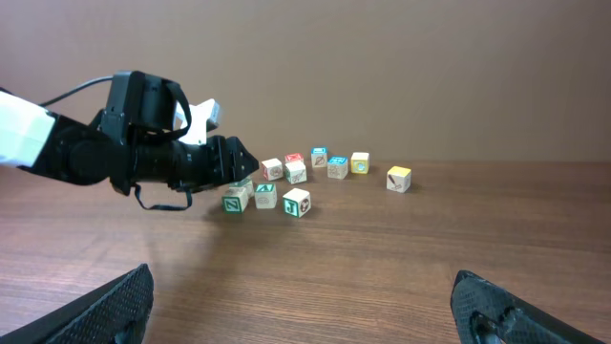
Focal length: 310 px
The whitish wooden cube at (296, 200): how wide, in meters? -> 0.040 meters
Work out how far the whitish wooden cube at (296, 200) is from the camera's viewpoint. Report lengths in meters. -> 0.455 meters
